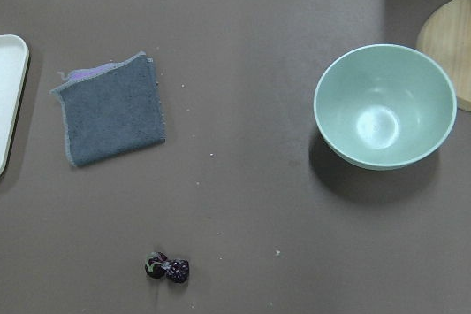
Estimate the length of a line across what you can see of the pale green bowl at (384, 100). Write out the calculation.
Actual span ≈ 13.2 cm
Edge pixels: (319, 127), (451, 84)
Span in pixels = √((451 − 319)² + (127 − 84)²) = 139 px
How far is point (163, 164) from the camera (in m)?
0.485
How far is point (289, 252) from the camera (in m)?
0.431
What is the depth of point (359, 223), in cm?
42.7
